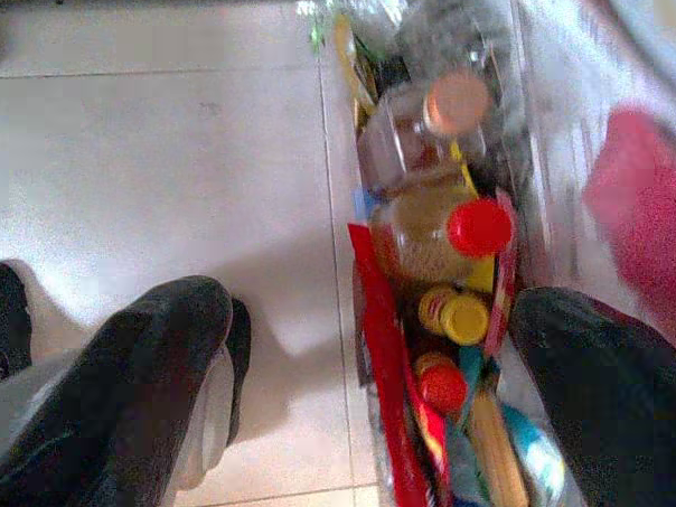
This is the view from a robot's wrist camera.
Please compute the straight-line distance between point (290, 207) and point (112, 266). In cm, please. No need to be exact. Write numbers in words.
=> twenty-six centimetres
How far away does point (174, 100) sit from the point where this was shot? In cm, please. No need to be exact. Write numbers in words.
=> sixty-two centimetres
How far from the camera would you say point (125, 290) is? In cm, please. No need to be exact. Write numbers in words.
=> sixty-two centimetres
quick check: point (290, 207) or point (423, 400) closer to cam?
=> point (423, 400)
Is distance camera to point (210, 293) smaller than 20 centimetres? True or false?
=> true
Camera-to-point (121, 203) range? In cm, please. No need to be exact. Write numbers in words.
=> sixty-one centimetres
How far does point (210, 293) sit from point (125, 290)? In cm, please. No need to be exact. Write numbers in words.
=> fifty-nine centimetres
